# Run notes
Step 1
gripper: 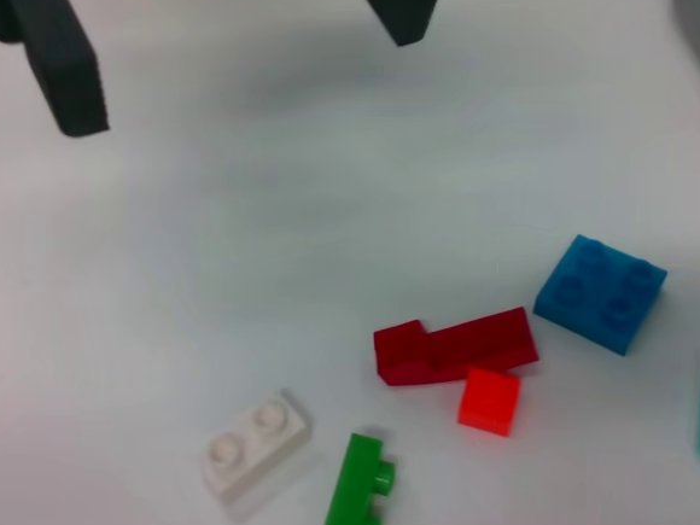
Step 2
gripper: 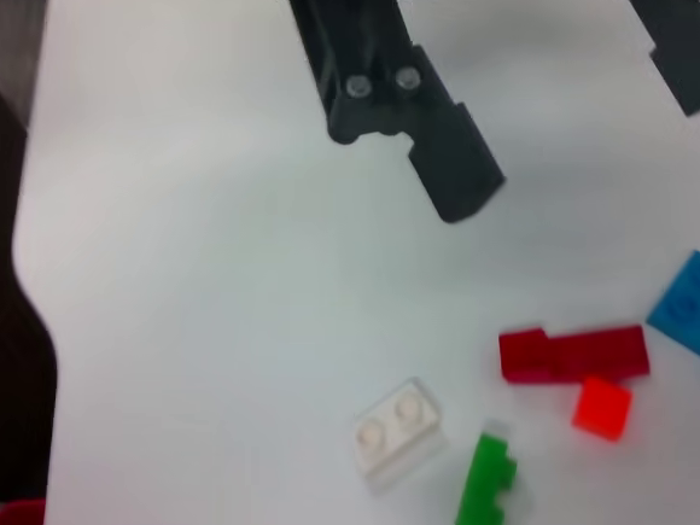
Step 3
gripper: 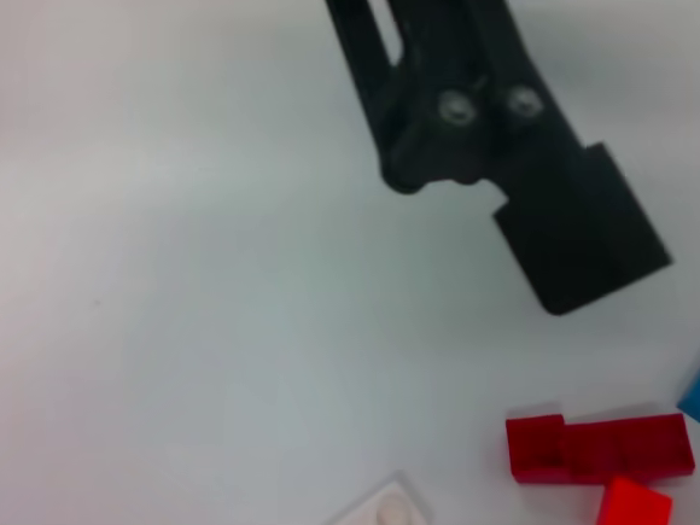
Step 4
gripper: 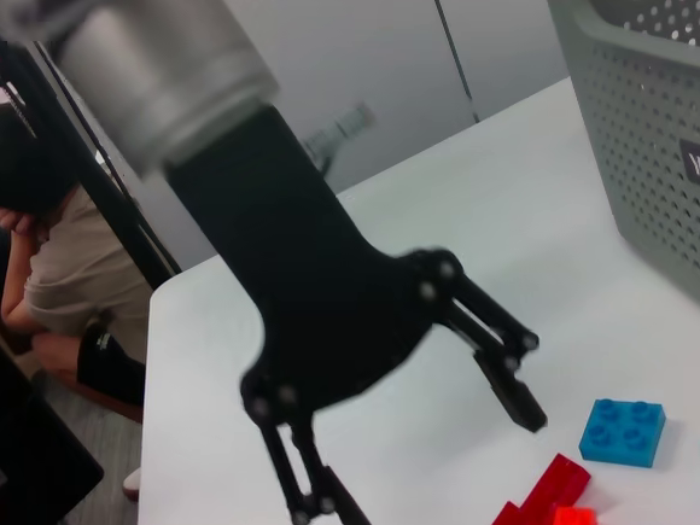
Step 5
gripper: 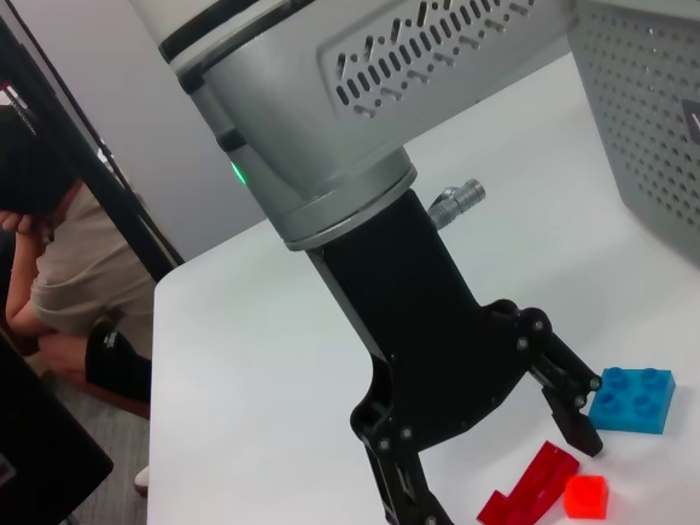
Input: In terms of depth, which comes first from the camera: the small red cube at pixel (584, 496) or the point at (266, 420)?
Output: The small red cube at pixel (584, 496) sits closer.
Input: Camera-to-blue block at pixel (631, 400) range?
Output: Roughly 33.2 cm from the viewpoint.
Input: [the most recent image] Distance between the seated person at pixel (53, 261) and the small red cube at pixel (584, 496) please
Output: Roughly 124.5 cm.
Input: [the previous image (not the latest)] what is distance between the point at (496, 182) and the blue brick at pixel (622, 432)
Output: Just about 31.0 cm.
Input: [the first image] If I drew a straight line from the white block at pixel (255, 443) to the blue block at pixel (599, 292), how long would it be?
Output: Roughly 11.7 cm.
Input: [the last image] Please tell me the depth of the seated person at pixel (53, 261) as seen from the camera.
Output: 136.8 cm.
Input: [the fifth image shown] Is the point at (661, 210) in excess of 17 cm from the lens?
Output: Yes.
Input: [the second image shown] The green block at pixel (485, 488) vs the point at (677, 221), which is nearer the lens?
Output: The green block at pixel (485, 488) is the nearer one.
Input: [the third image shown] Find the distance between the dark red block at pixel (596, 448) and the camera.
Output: 19.9 cm, roughly.
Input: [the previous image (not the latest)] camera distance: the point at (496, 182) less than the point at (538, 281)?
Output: No.
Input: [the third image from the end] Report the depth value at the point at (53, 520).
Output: The point at (53, 520) sits about 19.7 cm away.
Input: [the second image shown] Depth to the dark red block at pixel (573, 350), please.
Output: Roughly 25.2 cm from the viewpoint.
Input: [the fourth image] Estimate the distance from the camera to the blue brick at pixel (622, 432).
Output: 33.5 cm, roughly.
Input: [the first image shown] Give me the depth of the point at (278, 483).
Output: 21.3 cm.
